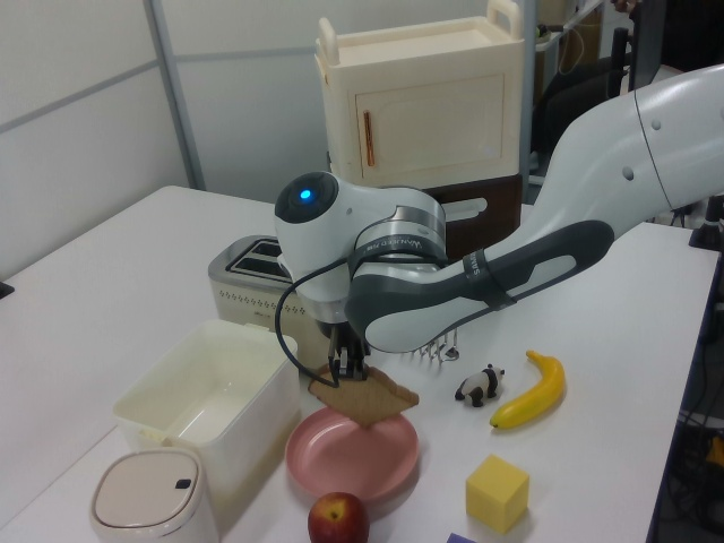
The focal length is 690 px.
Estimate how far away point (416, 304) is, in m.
0.633
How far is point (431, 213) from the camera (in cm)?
70.5
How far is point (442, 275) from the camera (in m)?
0.630
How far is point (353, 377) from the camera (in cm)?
86.7
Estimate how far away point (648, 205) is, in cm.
58.6
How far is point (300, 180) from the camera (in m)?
0.702
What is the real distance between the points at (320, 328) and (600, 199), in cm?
39.2
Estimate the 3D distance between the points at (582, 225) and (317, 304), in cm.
31.6
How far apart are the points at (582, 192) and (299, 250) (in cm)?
27.9
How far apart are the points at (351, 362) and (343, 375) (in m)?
0.064
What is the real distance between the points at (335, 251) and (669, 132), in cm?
32.5
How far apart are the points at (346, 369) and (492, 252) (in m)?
0.317
